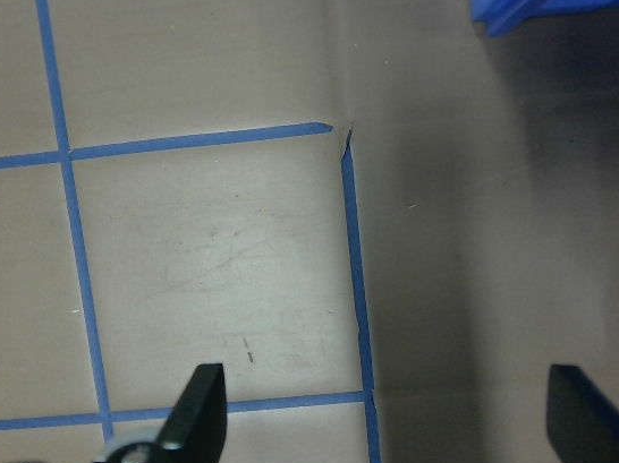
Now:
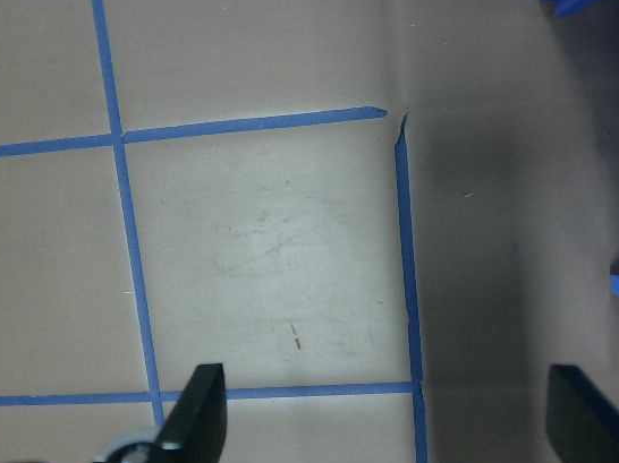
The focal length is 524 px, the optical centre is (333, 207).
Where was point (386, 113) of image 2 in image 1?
[331, 129]
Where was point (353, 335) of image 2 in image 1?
[304, 347]
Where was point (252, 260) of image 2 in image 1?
[203, 275]
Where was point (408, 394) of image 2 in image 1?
[360, 403]
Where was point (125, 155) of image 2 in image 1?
[72, 172]
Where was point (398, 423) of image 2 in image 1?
[351, 433]
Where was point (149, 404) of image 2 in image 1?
[99, 426]
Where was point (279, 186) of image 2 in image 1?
[229, 200]
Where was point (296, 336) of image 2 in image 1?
[248, 350]
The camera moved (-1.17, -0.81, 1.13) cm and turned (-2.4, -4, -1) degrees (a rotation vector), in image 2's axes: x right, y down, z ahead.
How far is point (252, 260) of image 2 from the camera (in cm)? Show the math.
Match in image 1: (203, 275)
Lens distortion: small
Without the rotation = (203, 275) rotated by (2.4, 4, 1) degrees = (241, 250)
Shift in x = 241 - 252 = -11 px
Pixels from centre = 241 - 333 = -92 px
Depth = (focal length * move right - pixels from centre * move ahead) / shift = (524 * (-1.17) - (-92) * 1.13) / (-11) = (-613.08 - (-103.96)) / (-11) = -509.12 / (-11) = 46.3 cm
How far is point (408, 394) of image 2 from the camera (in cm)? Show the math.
Match in image 1: (360, 403)
Lens distortion: small
Without the rotation = (360, 403) rotated by (2.4, 4, 1) degrees = (393, 380)
Shift in x = 393 - 408 = -15 px
Pixels from centre = 393 - 333 = 60 px
Depth = (focal length * move right - pixels from centre * move ahead) / shift = (524 * (-1.17) - 60 * 1.13) / (-15) = (-613.08 - 67.8) / (-15) = -680.88 / (-15) = 45.4 cm
